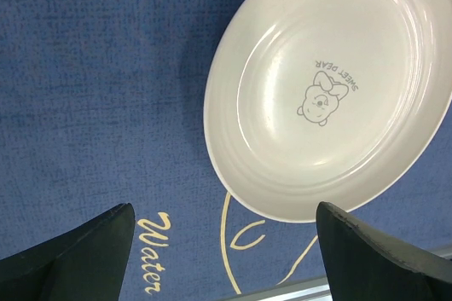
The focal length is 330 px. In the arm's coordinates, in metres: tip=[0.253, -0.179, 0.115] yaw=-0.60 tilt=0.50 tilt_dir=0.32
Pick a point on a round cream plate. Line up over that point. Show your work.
Round cream plate: at (335, 65)
Going straight down, the gripper lands at: (181, 135)
Gap right in the image ≈ 0.114 m
Gap up in the image ≈ 0.041 m
Image right, in the arm's axes = (cos(yaw), sin(yaw)) = (cos(-0.60), sin(-0.60)) = (0.825, -0.565)
Image up, in the arm's axes = (-sin(yaw), cos(yaw)) = (0.565, 0.825)
Move = gap right × image right + gap up × image up = 0.114 × (0.825, -0.565) + 0.041 × (0.565, 0.825) = (0.117, -0.031) m
Goal = tip + move = (0.253, -0.179) + (0.117, -0.031) = (0.370, -0.210) m
Length of the move = √(0.117² + (-0.031)²) = 0.121 m
Lined up already (within 0.02 m)? 0.121 ≥ 0.02, so no
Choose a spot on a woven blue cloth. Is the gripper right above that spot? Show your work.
Woven blue cloth: at (78, 63)
Going straight down, the gripper lands at: (181, 135)
Gap right in the image ≈ -0.058 m
Gap up in the image ≈ 0.053 m
Image right, in the arm's axes = (cos(yaw), sin(yaw)) = (cos(-0.60), sin(-0.60)) = (0.825, -0.565)
Image up, in the arm's axes = (-sin(yaw), cos(yaw)) = (0.565, 0.825)
Move = gap right × image right + gap up × image up = -0.058 × (0.825, -0.565) + 0.053 × (0.565, 0.825) = (-0.018, 0.076) m
Goal = tip + move = (0.253, -0.179) + (-0.018, 0.076) = (0.235, -0.103) m
Length of the move = √((-0.018)² + 0.076²) = 0.078 m
Lined up (within 0.02 m)? 0.078 ≥ 0.02, so no
